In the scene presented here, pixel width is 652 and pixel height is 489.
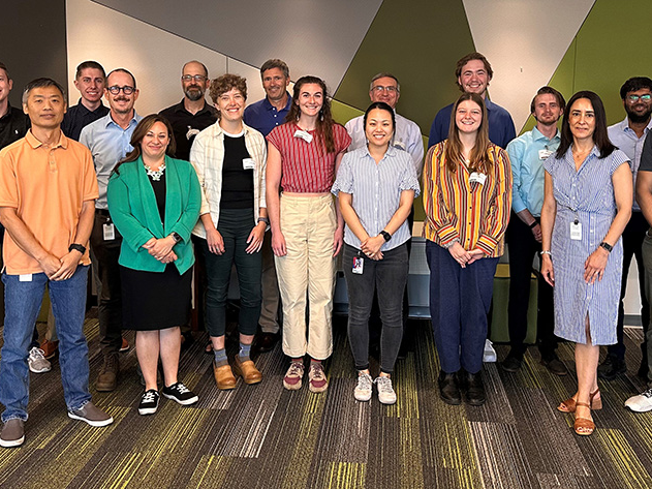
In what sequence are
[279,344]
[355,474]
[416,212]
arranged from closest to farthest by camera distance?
[355,474] < [279,344] < [416,212]

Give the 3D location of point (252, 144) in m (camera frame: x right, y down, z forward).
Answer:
(-0.40, -0.55, 3.69)

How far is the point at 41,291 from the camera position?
3188 mm

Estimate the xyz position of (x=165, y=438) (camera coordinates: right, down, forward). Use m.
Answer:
(-0.75, 0.91, 3.20)

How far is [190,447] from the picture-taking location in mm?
3102

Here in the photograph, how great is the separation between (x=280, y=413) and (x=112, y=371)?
107 centimetres

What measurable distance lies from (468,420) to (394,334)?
23.7 inches

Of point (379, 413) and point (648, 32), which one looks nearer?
point (379, 413)

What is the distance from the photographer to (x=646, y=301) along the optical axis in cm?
385

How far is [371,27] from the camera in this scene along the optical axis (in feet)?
18.1

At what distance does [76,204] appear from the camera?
3.18 m

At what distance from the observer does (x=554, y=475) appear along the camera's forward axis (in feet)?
9.16

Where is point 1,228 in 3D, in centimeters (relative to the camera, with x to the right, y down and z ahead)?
(-187, -9, 401)

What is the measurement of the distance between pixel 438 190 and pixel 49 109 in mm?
1861

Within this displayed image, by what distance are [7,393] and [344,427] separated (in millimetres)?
1573

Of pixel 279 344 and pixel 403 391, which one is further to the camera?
pixel 279 344

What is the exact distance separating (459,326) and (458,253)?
45 cm

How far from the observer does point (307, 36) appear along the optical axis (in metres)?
5.58

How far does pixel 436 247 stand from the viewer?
3514mm

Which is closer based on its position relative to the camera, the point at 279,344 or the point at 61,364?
the point at 61,364

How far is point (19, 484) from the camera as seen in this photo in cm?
279

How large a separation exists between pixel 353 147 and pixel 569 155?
143cm

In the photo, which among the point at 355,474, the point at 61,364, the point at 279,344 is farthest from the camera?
the point at 279,344
